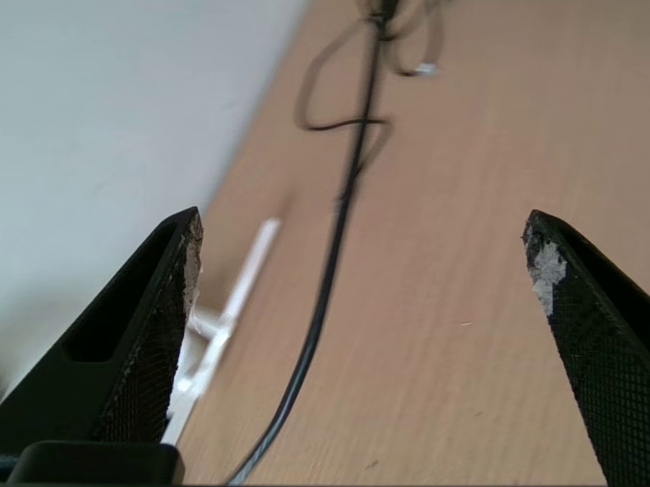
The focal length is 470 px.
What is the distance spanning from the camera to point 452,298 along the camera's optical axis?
13.78 inches

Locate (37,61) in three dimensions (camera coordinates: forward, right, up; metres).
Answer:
(0.375, -0.232, 0.147)

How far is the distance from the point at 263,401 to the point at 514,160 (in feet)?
0.932

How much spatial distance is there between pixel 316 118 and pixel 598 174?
0.291 metres

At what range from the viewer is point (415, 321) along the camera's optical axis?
1.173ft

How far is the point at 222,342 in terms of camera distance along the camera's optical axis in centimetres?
43.8

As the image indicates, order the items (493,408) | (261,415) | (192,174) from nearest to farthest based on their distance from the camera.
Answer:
(493,408)
(261,415)
(192,174)

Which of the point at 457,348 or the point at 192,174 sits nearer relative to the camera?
the point at 457,348

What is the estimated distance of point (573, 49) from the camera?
0.384 meters

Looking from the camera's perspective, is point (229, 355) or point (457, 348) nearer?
point (457, 348)

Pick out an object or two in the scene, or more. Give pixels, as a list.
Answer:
- ethernet cable (331, 266)

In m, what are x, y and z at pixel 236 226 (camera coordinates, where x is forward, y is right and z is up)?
(0.495, -0.094, 0.018)

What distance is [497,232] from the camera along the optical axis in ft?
1.161

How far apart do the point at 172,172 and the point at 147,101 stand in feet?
0.237

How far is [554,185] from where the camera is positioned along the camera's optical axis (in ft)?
1.134

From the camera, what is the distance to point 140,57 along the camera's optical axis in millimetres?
437

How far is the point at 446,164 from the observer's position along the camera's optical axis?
404mm

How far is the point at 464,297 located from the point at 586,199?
0.360 feet
